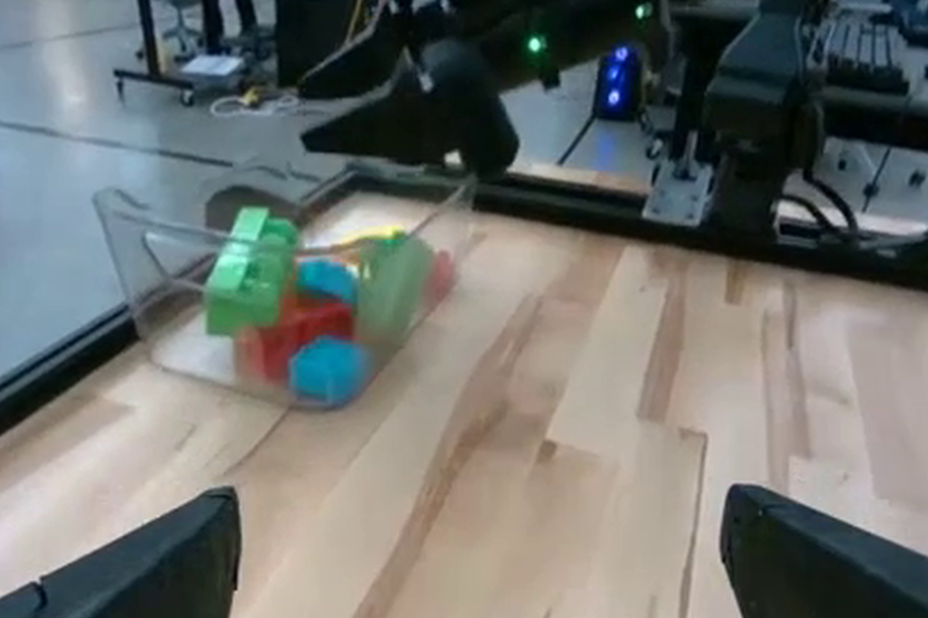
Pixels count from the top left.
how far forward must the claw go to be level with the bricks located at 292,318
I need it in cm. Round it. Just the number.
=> 30
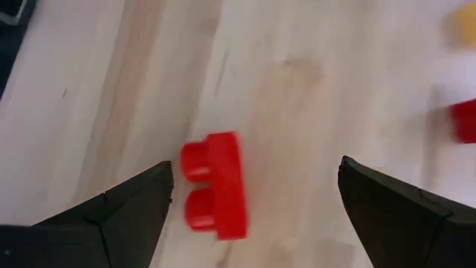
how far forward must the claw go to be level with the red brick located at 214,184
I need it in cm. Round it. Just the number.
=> 3
